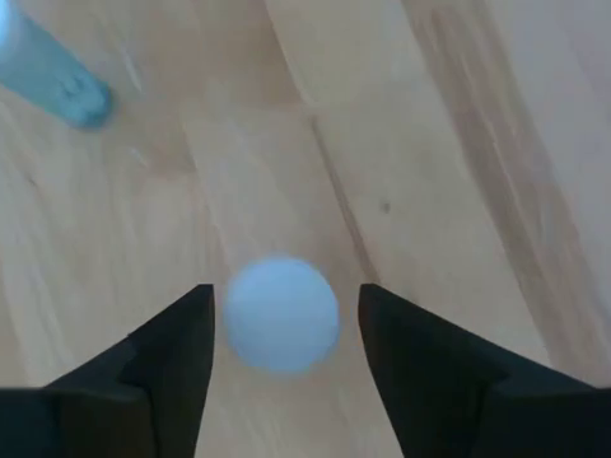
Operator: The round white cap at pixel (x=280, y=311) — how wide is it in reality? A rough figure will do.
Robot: 25 millimeters
